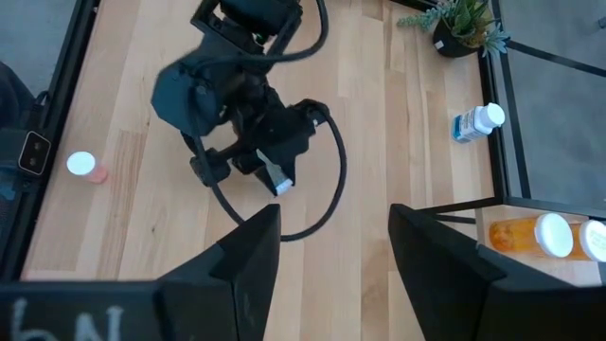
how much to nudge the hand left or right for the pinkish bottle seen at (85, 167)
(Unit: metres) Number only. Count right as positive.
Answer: -0.25
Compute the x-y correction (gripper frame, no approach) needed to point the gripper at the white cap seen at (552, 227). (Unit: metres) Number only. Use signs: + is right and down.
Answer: (0.25, 0.12)
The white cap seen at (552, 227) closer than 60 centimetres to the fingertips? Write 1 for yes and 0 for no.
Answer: 1
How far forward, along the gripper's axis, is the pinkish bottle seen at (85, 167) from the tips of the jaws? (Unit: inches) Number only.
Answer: 9
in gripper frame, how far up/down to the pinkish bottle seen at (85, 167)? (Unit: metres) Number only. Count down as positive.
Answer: 0.06
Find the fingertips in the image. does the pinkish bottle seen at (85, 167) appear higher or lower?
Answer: higher
